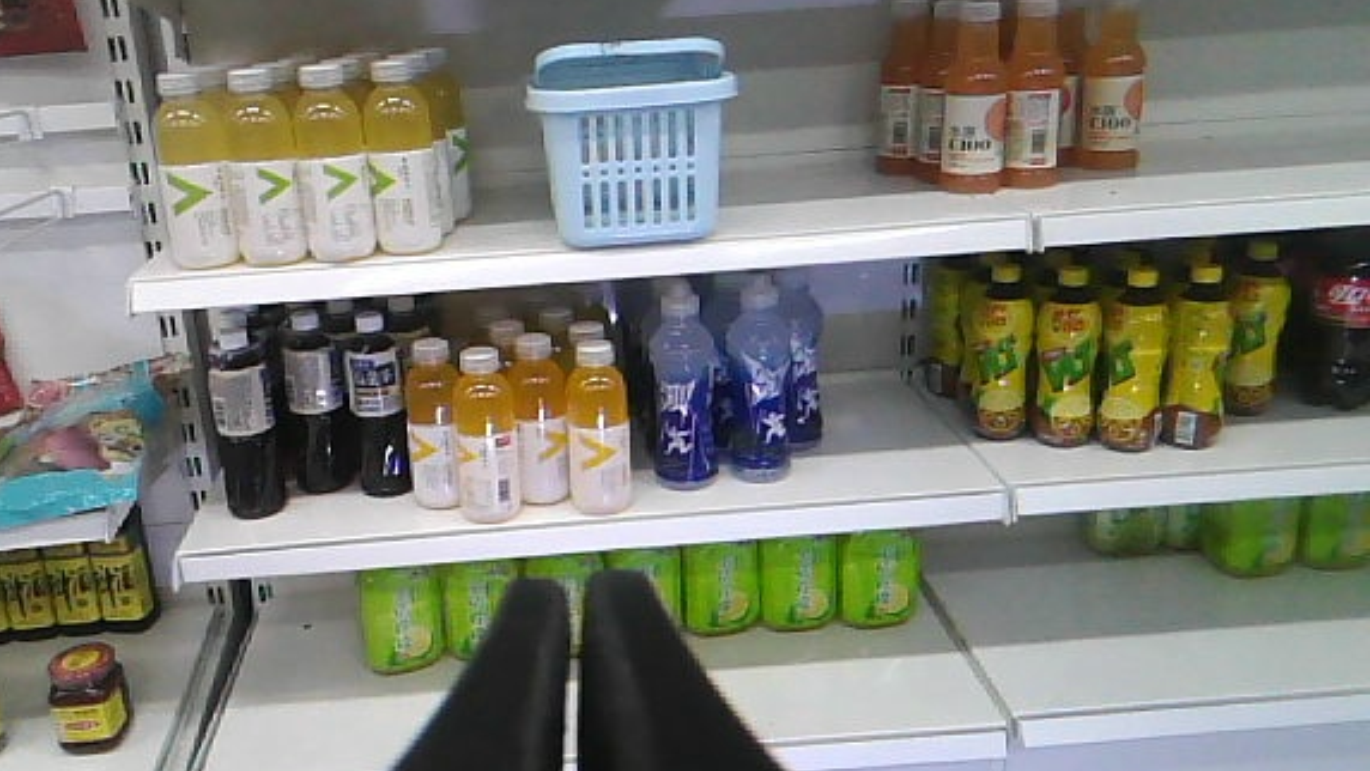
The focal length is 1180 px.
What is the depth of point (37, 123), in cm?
139.8
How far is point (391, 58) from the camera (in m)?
1.15
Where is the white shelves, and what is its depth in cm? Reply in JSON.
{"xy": [846, 705], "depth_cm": 135.5}
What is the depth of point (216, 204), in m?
1.14
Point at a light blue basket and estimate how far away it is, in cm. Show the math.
Pixel: (633, 168)
Edge pixels: (629, 42), (640, 245)
Size in pixels = sqrt((640 - 629)^2 + (245 - 42)^2) = 203 px
True size ≈ 19.1 cm
Depth = focal length * true size / size in pixels = 1180 * 19.1 / 203 = 111.0 cm
